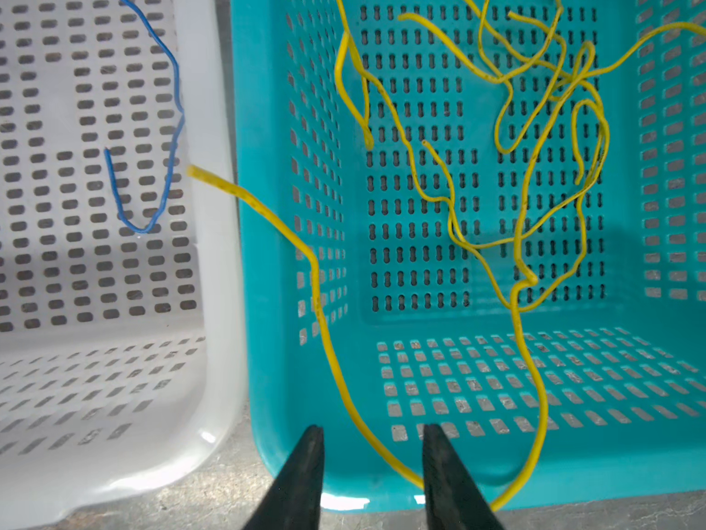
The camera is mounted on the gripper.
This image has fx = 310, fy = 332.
To tow the teal basket at (669, 344) further from the centre of the photo, which side of it should the rope be tied to, right or left?
right
Was the camera aimed too far right to have the white basket at (83, 392) centred?
yes
